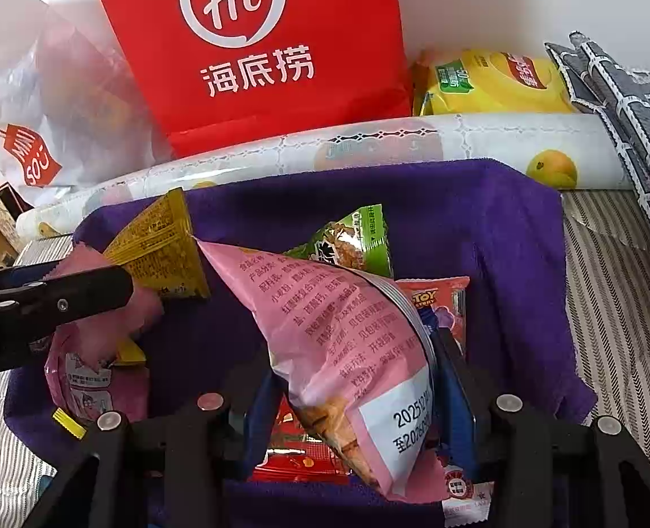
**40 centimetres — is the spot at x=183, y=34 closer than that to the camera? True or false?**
true

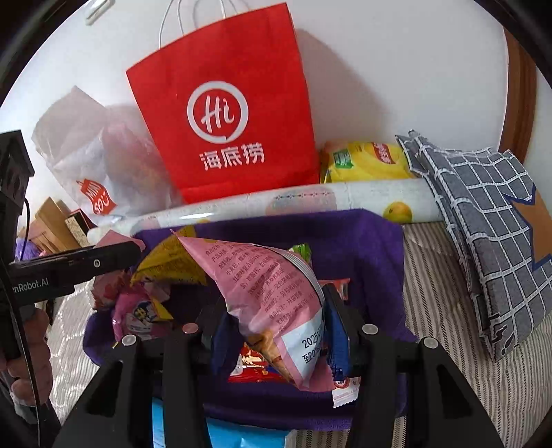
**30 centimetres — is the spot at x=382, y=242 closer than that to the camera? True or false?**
true

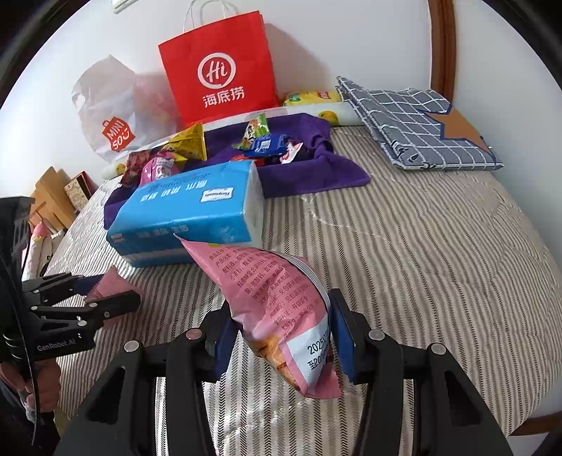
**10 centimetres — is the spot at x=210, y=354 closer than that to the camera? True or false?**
true

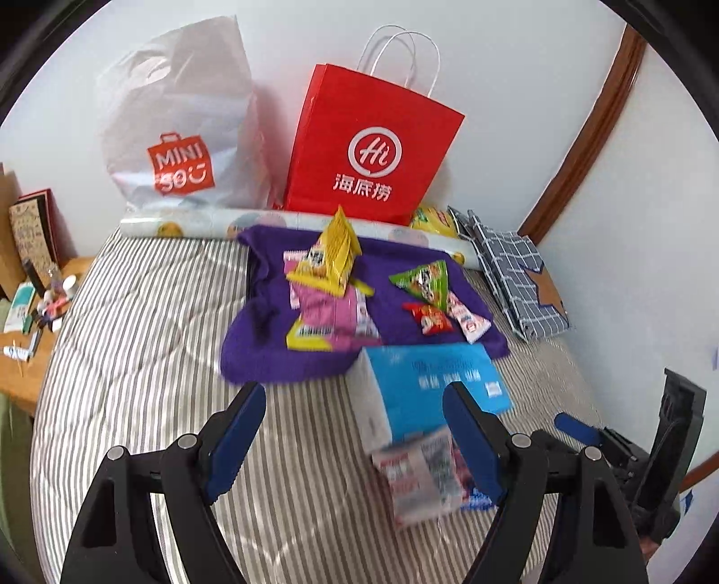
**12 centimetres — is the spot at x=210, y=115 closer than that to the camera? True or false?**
false

